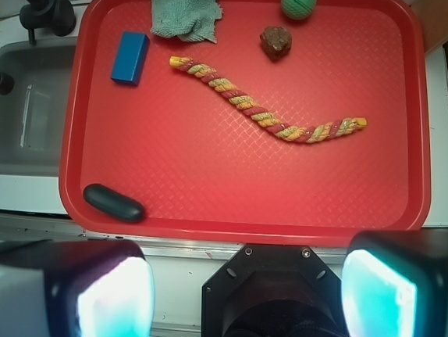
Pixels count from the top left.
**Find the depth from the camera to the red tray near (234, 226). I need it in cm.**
approx. 31.1 centimetres

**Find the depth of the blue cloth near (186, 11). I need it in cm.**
approx. 32.7 centimetres

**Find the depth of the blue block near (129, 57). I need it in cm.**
approx. 32.5 centimetres

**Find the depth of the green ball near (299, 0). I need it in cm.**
approx. 30.9 centimetres

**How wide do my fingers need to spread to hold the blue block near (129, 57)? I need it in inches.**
approx. 1.4 inches

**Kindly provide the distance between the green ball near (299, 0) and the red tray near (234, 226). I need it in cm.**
approx. 28.9 centimetres

